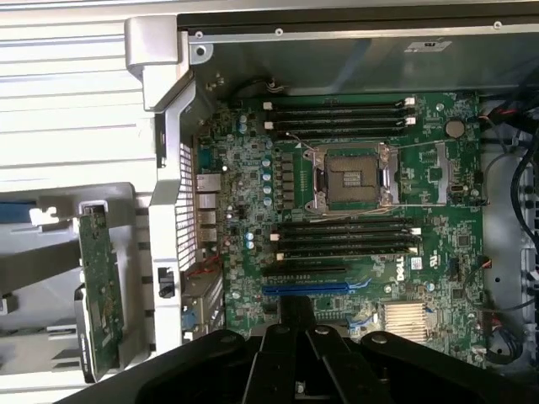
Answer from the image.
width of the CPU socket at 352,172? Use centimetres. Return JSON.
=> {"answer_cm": 8.5}
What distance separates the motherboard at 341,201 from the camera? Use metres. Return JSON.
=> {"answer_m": 0.353}
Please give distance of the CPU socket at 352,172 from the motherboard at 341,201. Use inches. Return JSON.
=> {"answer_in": 1.3}
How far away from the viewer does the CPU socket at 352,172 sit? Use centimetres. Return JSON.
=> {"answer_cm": 35.4}
